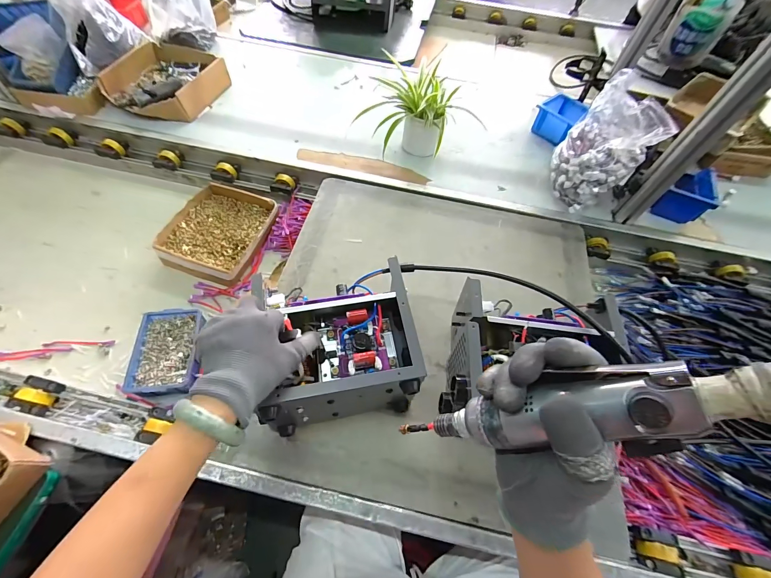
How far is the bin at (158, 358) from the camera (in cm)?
58.5
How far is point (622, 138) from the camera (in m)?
0.639
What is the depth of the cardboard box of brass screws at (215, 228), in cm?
73.4
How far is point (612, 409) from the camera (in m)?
0.202
